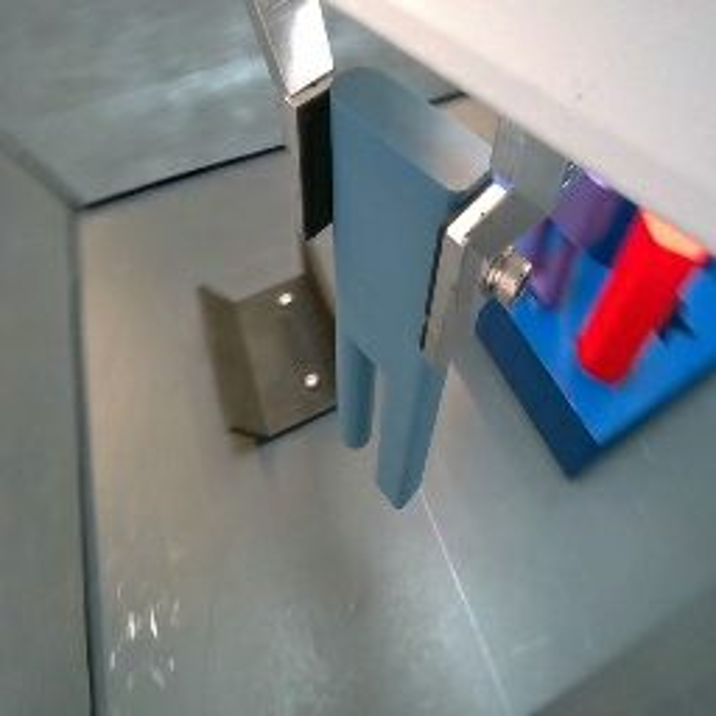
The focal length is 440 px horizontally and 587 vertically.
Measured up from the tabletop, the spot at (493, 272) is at 10 in.
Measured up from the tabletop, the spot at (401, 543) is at 0 in.
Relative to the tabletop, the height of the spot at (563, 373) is 2 in.
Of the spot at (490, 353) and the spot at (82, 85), the spot at (82, 85) is higher.
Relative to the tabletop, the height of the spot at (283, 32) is 11 in.
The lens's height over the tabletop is 13 in.
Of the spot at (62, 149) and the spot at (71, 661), the spot at (71, 661) is lower.
